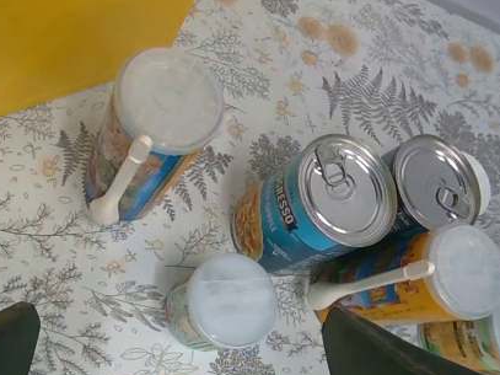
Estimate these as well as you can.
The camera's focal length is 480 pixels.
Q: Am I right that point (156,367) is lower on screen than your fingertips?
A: Yes
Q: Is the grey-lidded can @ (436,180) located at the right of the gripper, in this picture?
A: Yes
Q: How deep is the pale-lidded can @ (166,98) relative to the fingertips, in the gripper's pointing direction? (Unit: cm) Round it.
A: 16 cm
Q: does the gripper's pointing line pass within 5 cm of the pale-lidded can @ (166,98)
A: Yes
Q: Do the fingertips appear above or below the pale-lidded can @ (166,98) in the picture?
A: Below
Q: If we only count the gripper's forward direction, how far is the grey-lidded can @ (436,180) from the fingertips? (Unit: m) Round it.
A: 0.21 m
